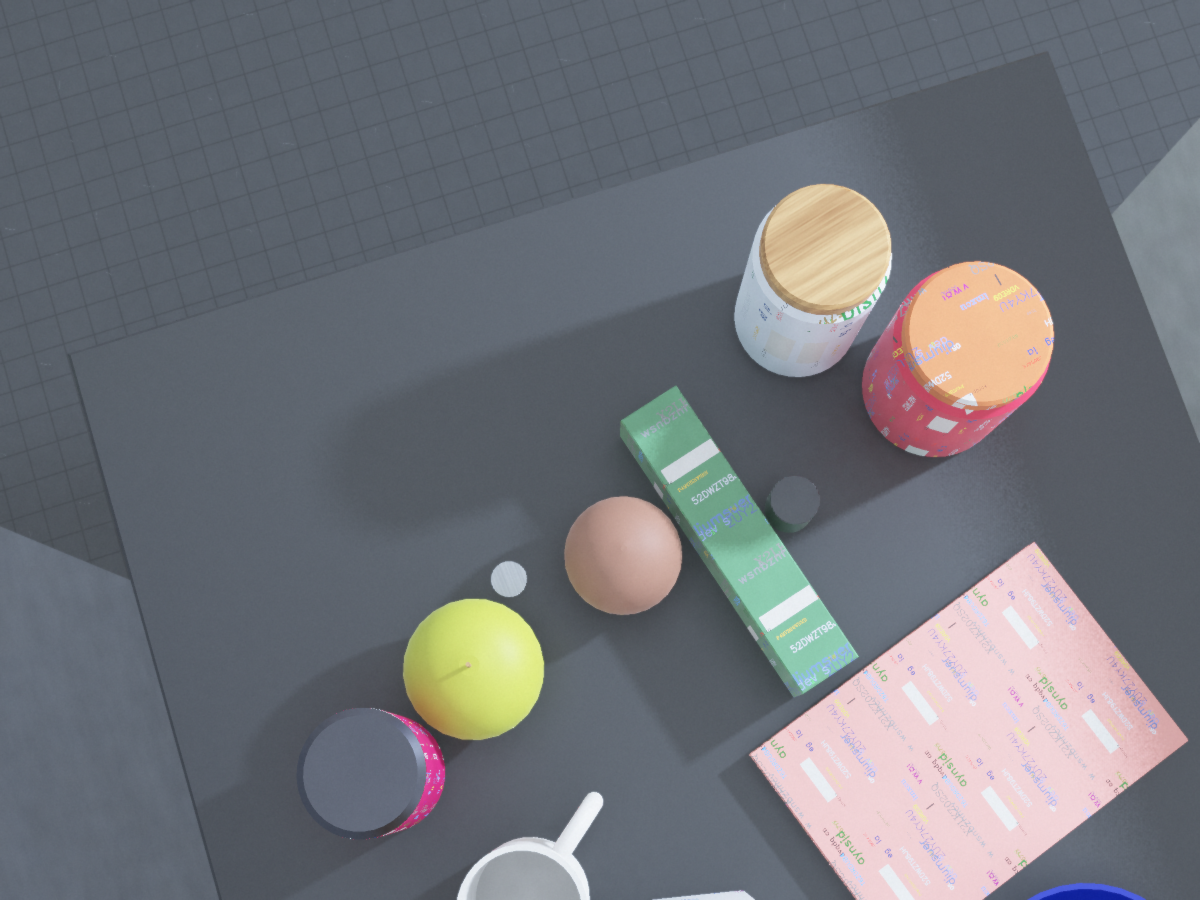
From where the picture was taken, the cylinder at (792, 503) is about 102.9 cm away.
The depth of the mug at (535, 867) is 102.6 cm.
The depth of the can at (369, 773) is 91.9 cm.
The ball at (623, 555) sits 99.4 cm from the camera.
